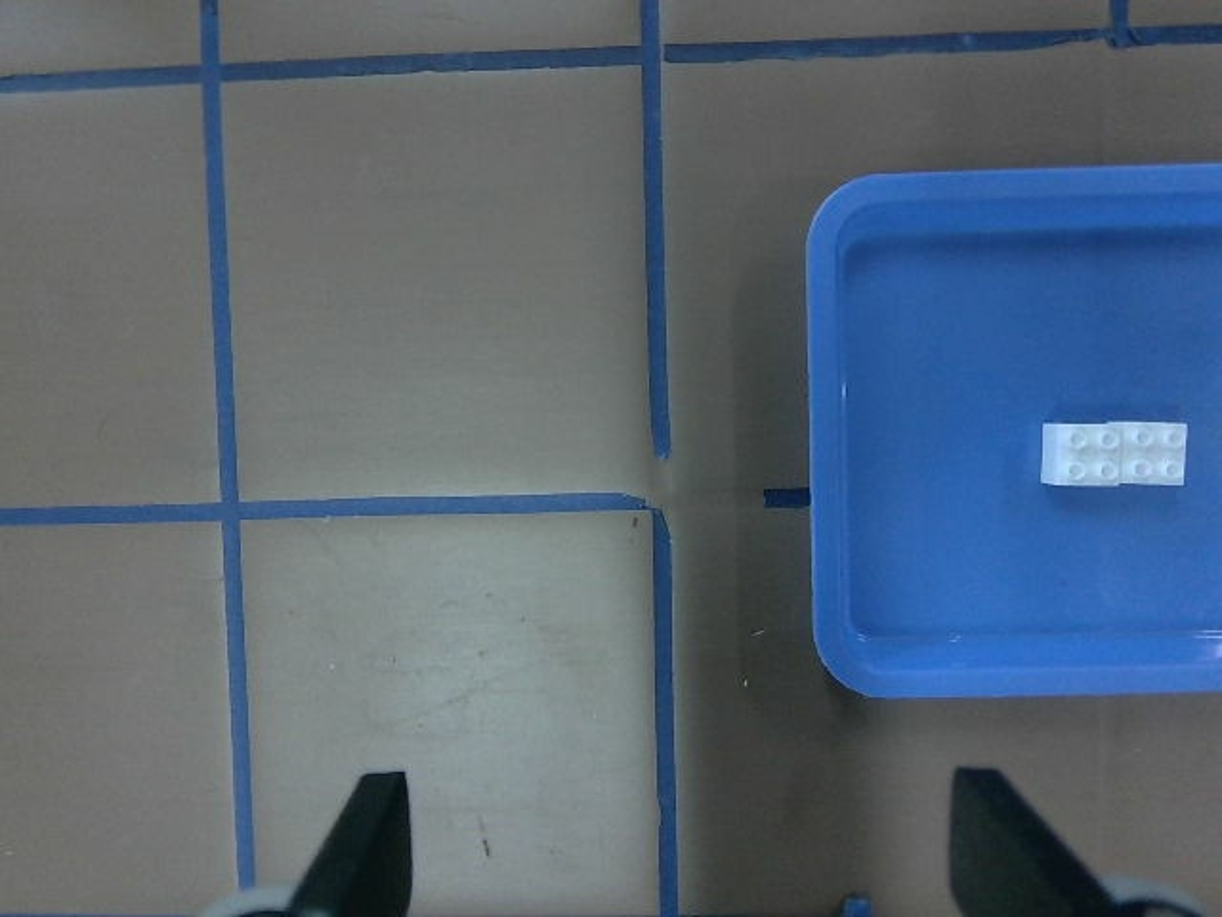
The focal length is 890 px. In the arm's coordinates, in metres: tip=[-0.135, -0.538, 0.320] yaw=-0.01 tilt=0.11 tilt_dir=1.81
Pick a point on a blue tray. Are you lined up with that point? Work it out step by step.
Blue tray: pixel (986, 304)
Spot straight below the gripper: (660, 562)
Error right in the picture ≈ 0.177 m
Error up in the picture ≈ 0.135 m
Picture right, in the arm's axes = (cos(yaw), sin(yaw)) = (cos(-0.01), sin(-0.01)) = (1.000, -0.010)
Picture up, in the arm's axes = (-sin(yaw), cos(yaw)) = (0.010, 1.000)
Move = error right × picture right + error up × picture up = 0.177 × (1.000, -0.010) + 0.135 × (0.010, 1.000) = (0.178, 0.133) m
Target = tip + move = (-0.135, -0.538) + (0.178, 0.133) = (0.043, -0.405) m
Distance to move = √(0.178² + 0.133²) = 0.222 m
Lined up (within 0.02 m)? 0.222 ≥ 0.02, so no
